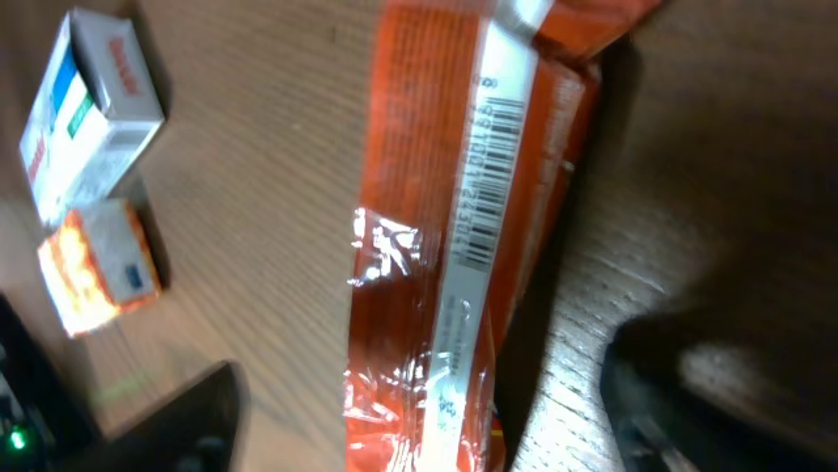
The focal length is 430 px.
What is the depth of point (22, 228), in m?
0.345
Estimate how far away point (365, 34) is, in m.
0.112
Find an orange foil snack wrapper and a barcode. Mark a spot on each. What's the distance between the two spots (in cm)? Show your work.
Orange foil snack wrapper: pixel (94, 256), depth ~ 19.6 cm
Barcode: pixel (499, 113), depth ~ 7.9 cm
Gap across the image ~ 16.8 cm
Depth gap = 19.6 - 7.9 = 11.7 cm
Total distance = sqrt(gap across the image**2 + depth gap**2) = sqrt(16.8**2 + 11.7**2) = 20.5 cm
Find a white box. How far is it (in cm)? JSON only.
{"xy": [97, 118], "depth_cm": 16.7}
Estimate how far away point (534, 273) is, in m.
0.098
